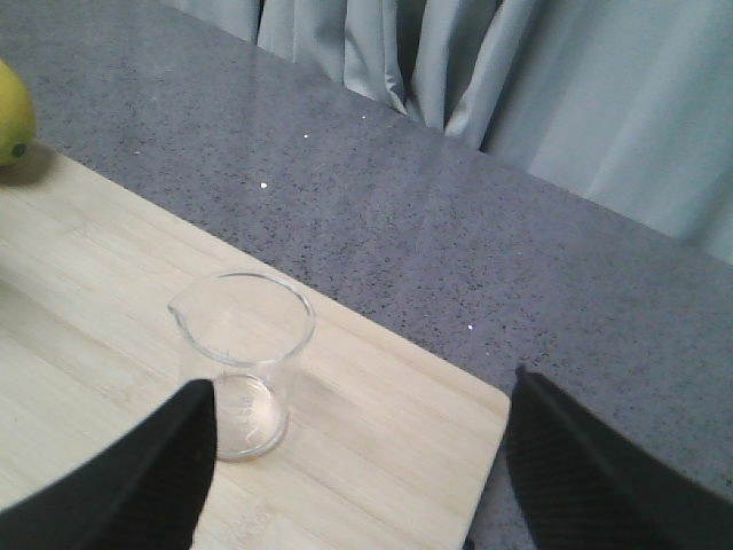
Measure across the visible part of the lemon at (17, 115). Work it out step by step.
Actual size: about 5.1 cm
Edges: (17, 75), (17, 160)
Apparent size = 160 - 75 = 85 px
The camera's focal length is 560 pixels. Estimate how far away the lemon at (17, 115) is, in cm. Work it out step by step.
Distance = focal length * actual size / apparent size = 560 * 5.1 / 85 = 33.6 cm
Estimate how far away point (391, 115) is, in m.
0.594
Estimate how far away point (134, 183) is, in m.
0.387
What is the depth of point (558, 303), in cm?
39.9
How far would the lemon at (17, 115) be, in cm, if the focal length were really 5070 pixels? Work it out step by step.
Distance = focal length * actual size / apparent size = 5070 * 5.1 / 85 = 304.2 cm
